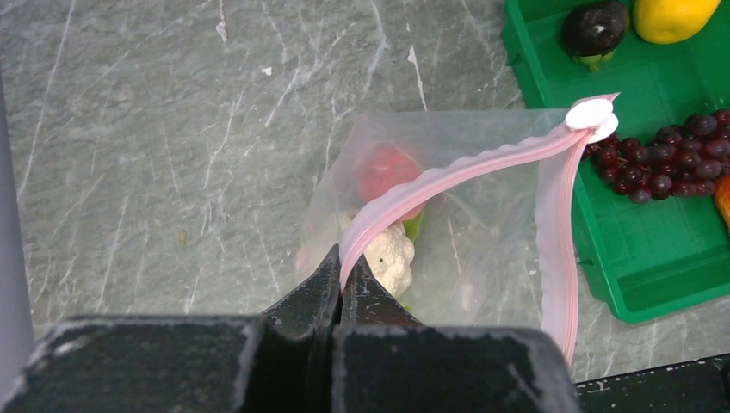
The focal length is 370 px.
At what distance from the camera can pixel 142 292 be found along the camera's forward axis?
0.433 metres

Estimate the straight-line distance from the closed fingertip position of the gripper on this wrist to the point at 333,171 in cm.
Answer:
30.2

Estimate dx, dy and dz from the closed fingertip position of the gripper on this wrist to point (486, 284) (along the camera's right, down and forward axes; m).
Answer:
(0.150, 0.071, 0.284)

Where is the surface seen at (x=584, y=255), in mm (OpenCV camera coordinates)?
(250, 52, 417)

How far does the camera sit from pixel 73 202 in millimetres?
441

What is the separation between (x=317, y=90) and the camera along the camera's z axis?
451 millimetres

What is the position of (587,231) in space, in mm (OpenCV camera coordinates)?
(232, 23, 382)

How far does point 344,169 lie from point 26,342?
1.387 feet

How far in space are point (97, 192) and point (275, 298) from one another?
0.819 ft

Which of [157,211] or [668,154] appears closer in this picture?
[668,154]

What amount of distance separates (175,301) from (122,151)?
19.2 centimetres

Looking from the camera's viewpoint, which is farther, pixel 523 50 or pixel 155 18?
pixel 155 18

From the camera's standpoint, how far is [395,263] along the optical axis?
34.2 centimetres

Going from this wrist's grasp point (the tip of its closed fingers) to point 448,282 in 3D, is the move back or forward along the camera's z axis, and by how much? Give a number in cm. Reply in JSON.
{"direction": "forward", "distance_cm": 28.5}

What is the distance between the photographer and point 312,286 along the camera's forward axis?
0.322 ft

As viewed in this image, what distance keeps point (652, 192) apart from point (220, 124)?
1.617 feet

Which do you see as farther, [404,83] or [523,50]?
[404,83]

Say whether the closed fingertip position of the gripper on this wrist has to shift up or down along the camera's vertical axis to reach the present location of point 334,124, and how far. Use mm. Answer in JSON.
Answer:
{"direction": "up", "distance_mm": 119}

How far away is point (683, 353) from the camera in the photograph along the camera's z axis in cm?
42.8

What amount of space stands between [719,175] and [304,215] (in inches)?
17.88

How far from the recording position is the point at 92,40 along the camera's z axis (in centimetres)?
45.6

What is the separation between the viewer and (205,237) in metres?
0.438

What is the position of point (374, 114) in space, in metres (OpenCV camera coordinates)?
(0.013, -0.114, 0.448)

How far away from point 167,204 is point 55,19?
27.6cm

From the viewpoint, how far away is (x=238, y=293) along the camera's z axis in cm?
43.3
